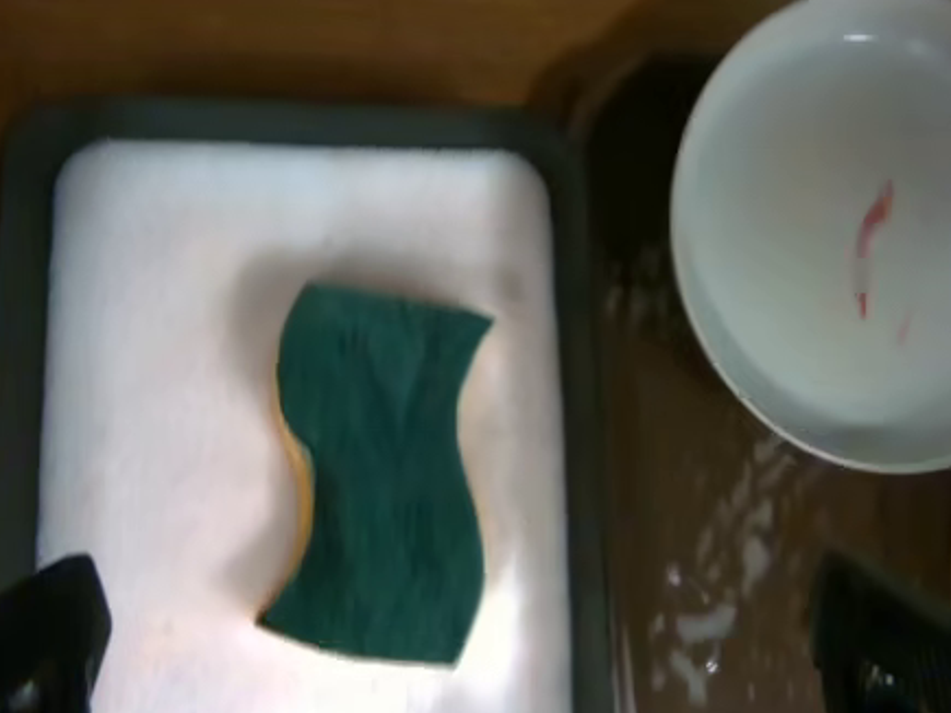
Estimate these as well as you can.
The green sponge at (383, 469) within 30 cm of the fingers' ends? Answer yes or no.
yes

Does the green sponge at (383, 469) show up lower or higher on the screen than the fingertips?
The green sponge at (383, 469) is higher in the photo.

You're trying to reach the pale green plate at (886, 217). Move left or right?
The pale green plate at (886, 217)? right.

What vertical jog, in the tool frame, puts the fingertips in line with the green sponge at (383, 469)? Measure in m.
Move the gripper 0.068 m down.

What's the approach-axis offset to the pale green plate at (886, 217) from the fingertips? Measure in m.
Still 0.212 m.

